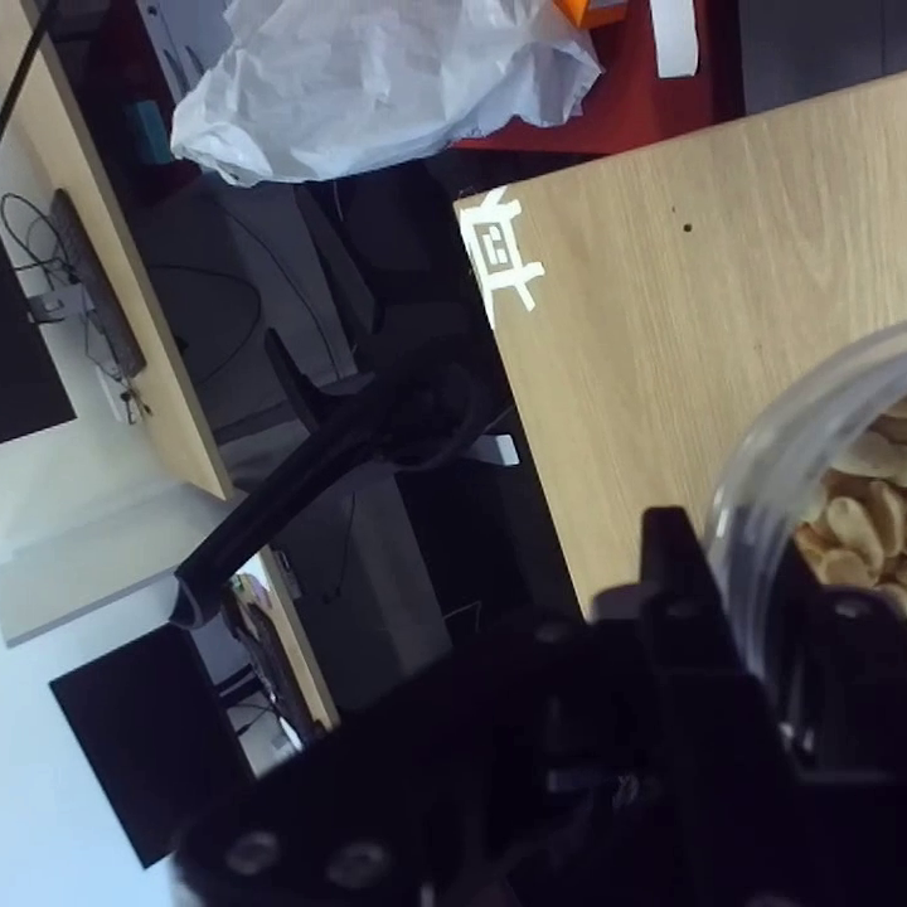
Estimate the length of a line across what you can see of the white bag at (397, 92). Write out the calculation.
True span ≈ 36.5 cm
Endpoints: (190, 92), (585, 92)
Span in pixels = 585 - 190 = 395 px
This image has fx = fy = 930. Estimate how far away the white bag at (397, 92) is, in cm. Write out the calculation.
Depth = focal length · true span / span in pixels = 930 · 36.5 / 395 = 85.9 cm
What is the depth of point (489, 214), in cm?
78.7
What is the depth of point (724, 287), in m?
0.593
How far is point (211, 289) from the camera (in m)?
2.735
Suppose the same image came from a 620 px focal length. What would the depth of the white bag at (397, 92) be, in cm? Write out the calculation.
Depth = focal length · true span / span in pixels = 620 · 36.5 / 395 = 57.3 cm
